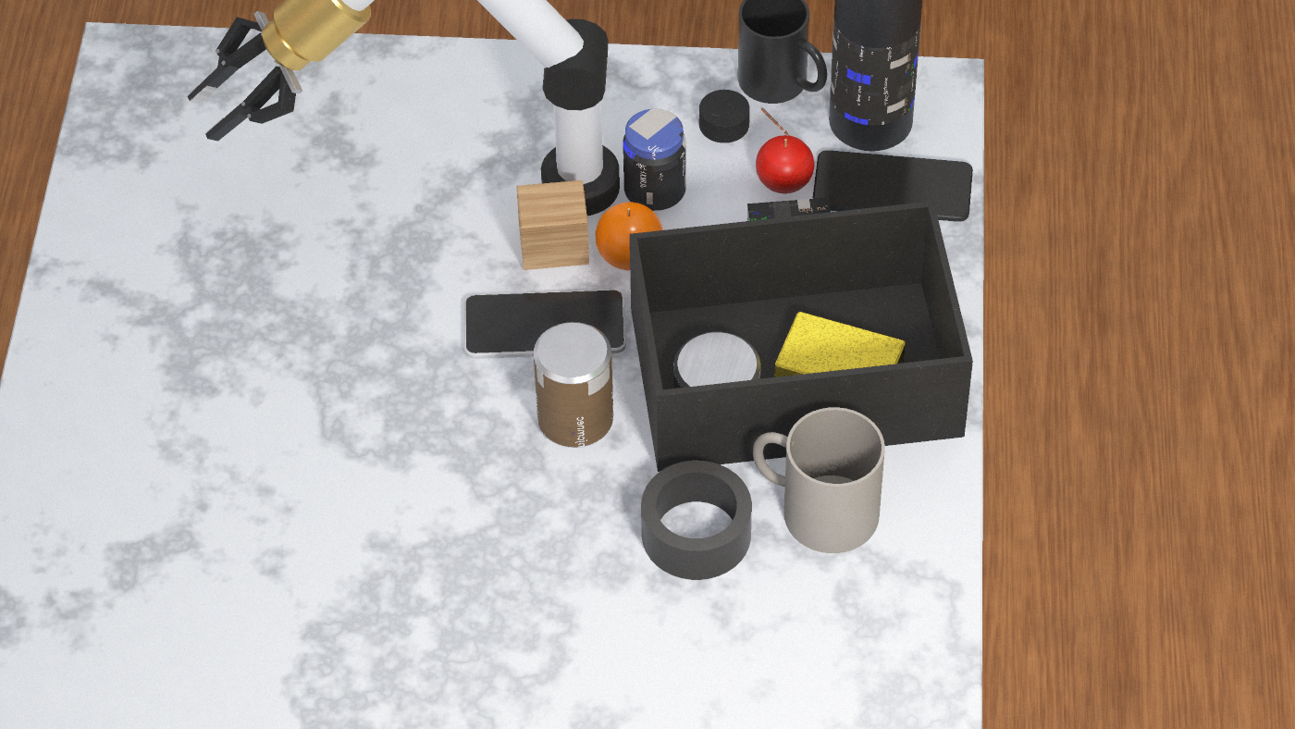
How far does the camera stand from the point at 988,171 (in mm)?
4155

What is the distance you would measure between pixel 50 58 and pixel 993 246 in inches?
50.44

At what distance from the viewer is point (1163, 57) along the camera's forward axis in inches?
168.29

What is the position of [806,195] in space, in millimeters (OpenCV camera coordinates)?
(163, -174, 3310)

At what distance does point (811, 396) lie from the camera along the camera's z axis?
3034 mm

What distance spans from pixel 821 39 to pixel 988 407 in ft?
2.11

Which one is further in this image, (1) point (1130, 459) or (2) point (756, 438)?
(1) point (1130, 459)

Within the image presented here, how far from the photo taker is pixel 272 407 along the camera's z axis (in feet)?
10.33

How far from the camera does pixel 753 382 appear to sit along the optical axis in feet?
9.88

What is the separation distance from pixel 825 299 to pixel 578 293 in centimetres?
24.7

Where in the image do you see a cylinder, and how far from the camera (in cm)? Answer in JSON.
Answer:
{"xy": [724, 116], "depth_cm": 334.3}

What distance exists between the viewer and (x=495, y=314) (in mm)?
3208

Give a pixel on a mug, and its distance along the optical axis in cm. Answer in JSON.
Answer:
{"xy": [776, 51], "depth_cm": 332.5}

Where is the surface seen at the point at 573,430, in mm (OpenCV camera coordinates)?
(-71, 63, 3089)

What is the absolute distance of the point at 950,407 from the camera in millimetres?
3077

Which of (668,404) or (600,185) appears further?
(600,185)

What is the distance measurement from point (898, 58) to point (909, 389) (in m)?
0.39

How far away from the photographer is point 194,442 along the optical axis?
3125 mm

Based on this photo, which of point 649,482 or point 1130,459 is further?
point 1130,459
